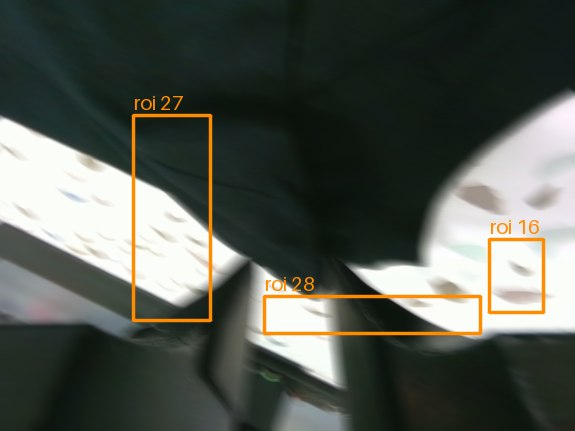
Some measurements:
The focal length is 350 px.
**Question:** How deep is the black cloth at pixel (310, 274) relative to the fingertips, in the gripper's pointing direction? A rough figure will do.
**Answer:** 0.02 m.

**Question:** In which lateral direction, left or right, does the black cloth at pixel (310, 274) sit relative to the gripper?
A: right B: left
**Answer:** A: right

